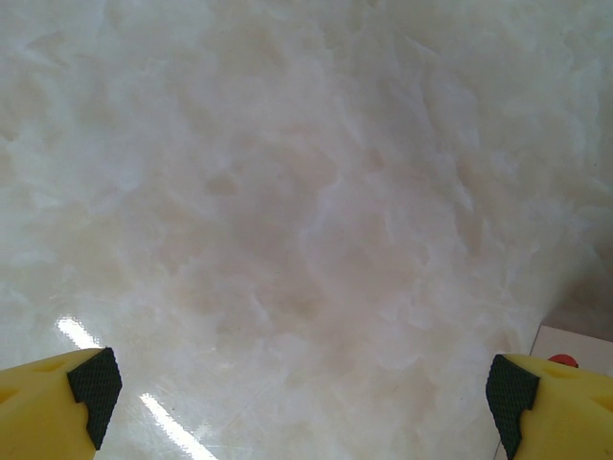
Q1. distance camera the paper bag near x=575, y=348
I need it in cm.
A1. 18.0

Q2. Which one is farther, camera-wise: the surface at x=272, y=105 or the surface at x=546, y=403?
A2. surface at x=272, y=105

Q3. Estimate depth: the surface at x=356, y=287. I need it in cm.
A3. 19.1

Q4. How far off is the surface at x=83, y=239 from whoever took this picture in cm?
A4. 17.1

